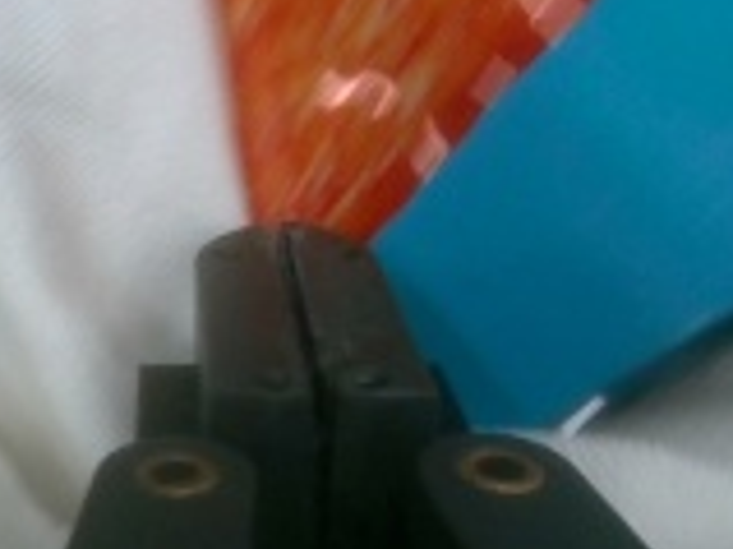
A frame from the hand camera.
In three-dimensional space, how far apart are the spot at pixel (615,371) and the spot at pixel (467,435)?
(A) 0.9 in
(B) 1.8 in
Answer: A
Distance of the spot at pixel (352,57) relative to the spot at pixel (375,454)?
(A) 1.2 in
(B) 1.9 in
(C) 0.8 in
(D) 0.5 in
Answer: B
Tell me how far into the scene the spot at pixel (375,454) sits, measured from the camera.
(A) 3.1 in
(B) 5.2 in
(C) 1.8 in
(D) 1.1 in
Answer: A
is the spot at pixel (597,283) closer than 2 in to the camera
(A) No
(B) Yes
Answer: A
